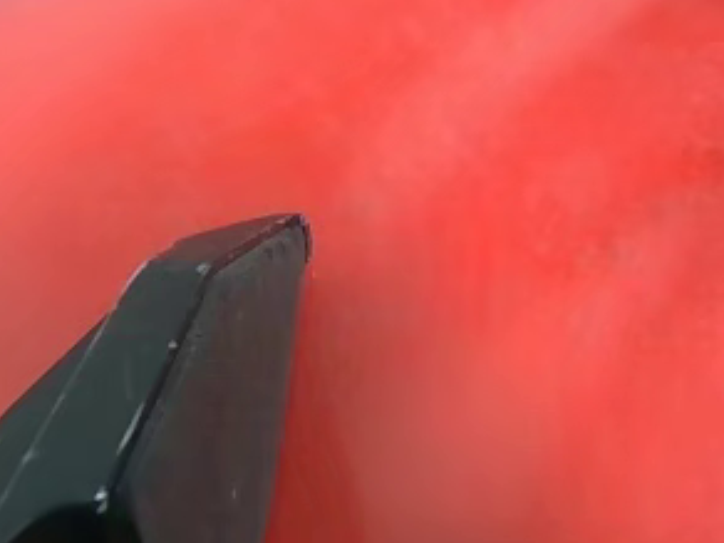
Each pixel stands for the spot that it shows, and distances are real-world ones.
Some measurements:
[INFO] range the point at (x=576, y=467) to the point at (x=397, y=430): 2 centimeters
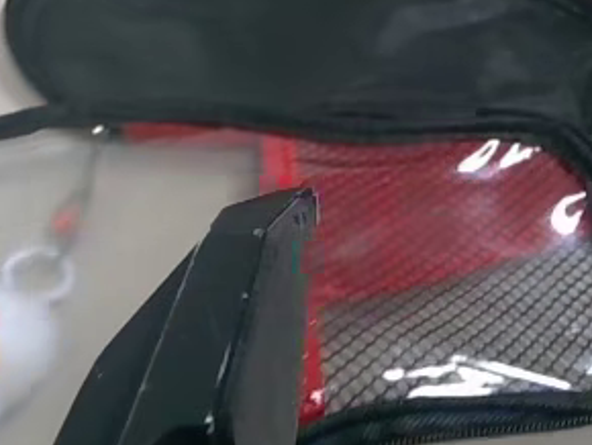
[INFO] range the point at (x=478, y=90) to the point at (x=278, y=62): 8 centimeters
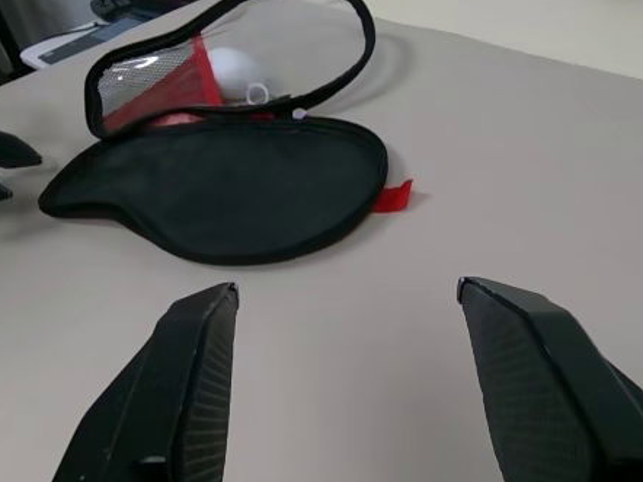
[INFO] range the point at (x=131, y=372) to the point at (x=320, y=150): 38 centimeters
